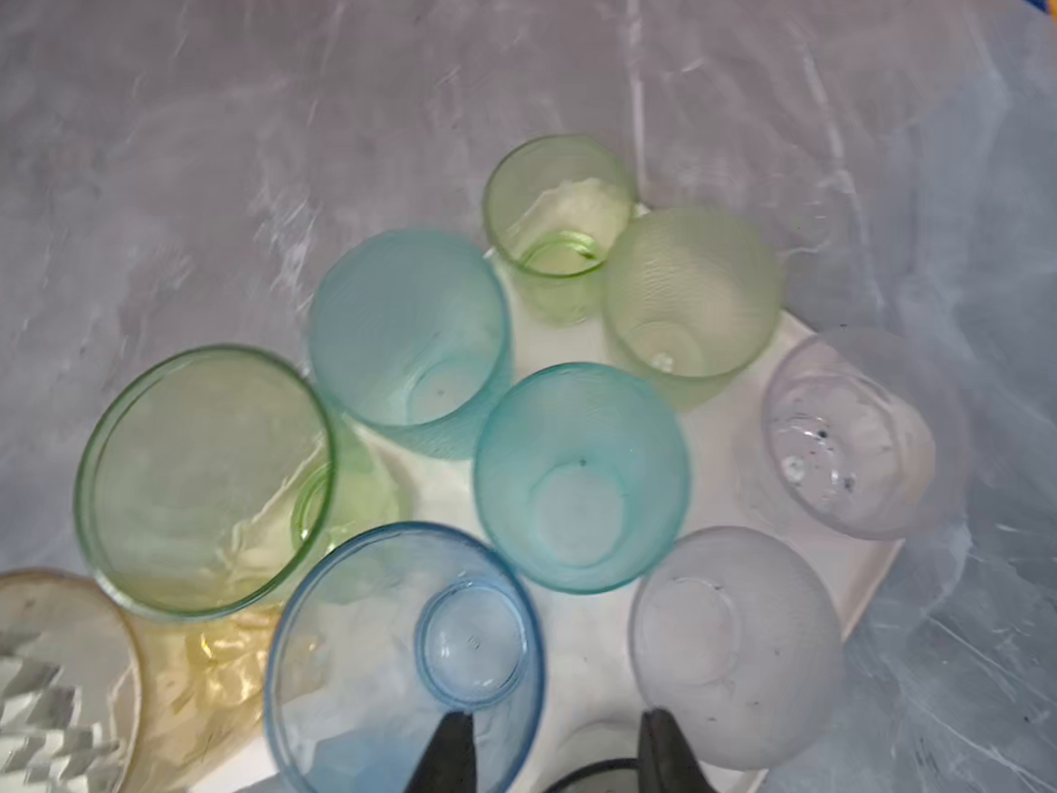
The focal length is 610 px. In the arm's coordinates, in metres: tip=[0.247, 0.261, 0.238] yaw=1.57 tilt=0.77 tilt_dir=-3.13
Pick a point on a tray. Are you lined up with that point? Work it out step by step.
Tray: pixel (583, 624)
Spot straight below the gripper: (564, 639)
Gap right in the picture ≈ 0.010 m
Gap up in the picture ≈ 0.007 m
Picture right, in the arm's axes = (cos(yaw), sin(yaw)) = (cos(1.57), sin(1.57)) = (0.001, 1.000)
Picture up, in the arm's axes = (-sin(yaw), cos(yaw)) = (-1.000, 0.001)
Move = gap right · picture right + gap up · picture up = 0.010 · (0.001, 1.000) + 0.007 · (-1.000, 0.001) = (-0.007, 0.010) m
Goal = tip + move = (0.247, 0.261) + (-0.007, 0.010) = (0.240, 0.271) m
Length of the move = √((-0.007)² + 0.010²) = 0.012 m
Lined up (within 0.02 m)? 0.012 < 0.02, so yes
